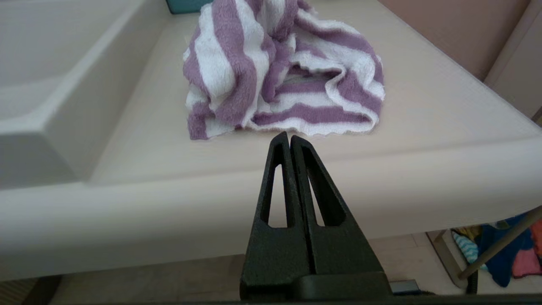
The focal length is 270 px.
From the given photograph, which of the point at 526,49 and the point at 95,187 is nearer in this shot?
the point at 95,187

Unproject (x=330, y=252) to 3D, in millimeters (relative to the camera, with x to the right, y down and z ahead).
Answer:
(15, 27, 73)

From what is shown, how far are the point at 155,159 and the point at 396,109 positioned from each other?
0.227 metres

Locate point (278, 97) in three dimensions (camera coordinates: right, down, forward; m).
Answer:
(0.006, -0.056, 0.274)

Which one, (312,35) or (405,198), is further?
(312,35)

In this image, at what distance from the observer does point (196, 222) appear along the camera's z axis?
205 millimetres

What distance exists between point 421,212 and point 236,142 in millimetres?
165

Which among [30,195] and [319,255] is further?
[30,195]

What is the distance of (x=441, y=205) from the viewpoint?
0.217 m

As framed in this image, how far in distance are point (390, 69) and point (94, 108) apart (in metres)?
0.309

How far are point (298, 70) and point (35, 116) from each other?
23.2cm

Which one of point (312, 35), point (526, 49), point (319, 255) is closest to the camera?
point (319, 255)

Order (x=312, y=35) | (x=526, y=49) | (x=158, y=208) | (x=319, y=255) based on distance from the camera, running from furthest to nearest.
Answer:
(x=526, y=49), (x=312, y=35), (x=158, y=208), (x=319, y=255)

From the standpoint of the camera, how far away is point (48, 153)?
0.196 m

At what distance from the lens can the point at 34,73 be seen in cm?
45.0

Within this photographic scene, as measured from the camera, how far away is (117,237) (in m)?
0.209

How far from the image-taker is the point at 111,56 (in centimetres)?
27.2

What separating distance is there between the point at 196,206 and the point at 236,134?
0.076 meters

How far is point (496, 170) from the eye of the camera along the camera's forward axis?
21.2cm

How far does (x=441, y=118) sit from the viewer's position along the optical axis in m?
0.249

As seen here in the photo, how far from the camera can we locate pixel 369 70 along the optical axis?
0.273 meters

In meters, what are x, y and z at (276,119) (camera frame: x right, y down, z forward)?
(0.003, -0.031, 0.249)

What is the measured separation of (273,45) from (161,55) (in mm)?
198
